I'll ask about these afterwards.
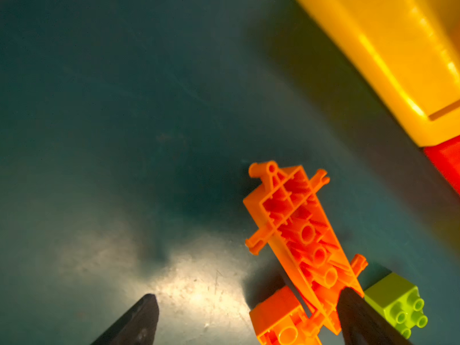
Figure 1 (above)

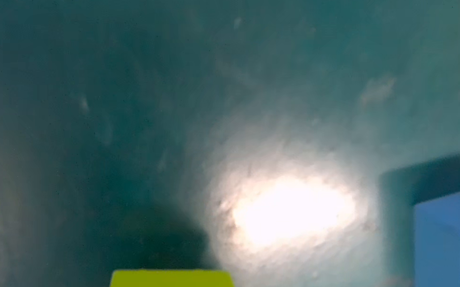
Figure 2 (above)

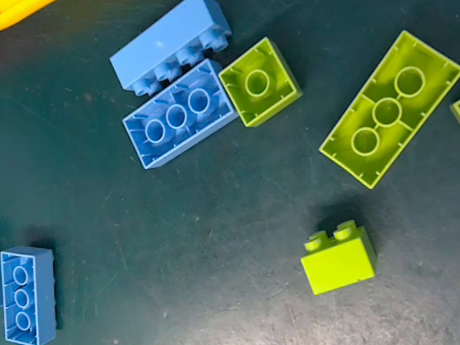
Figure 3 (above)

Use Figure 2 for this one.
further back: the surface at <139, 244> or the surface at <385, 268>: the surface at <385, 268>
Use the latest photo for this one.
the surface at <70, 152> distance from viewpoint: 316 mm
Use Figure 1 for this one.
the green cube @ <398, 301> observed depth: 128 mm
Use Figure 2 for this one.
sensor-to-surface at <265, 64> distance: 83 mm
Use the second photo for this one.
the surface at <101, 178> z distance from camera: 80 mm
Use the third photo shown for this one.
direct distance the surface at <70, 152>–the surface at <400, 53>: 213 mm
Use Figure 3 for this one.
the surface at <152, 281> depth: 302 mm
